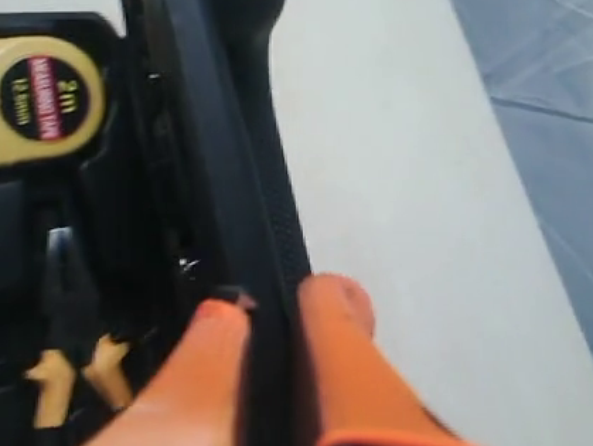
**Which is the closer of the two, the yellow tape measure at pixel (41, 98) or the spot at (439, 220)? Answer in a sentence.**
In the depth comparison of the yellow tape measure at pixel (41, 98) and the spot at (439, 220), the closer one is the yellow tape measure at pixel (41, 98).

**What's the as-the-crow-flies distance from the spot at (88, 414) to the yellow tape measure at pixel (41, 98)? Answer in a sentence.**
Measured point to point, the spot at (88, 414) and the yellow tape measure at pixel (41, 98) are 12.9 cm apart.

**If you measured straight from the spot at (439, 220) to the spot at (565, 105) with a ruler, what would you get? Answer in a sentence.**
A straight line from the spot at (439, 220) to the spot at (565, 105) would be 17.0 cm long.

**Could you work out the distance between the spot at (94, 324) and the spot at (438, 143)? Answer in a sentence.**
The straight-line distance between the spot at (94, 324) and the spot at (438, 143) is 25.4 cm.

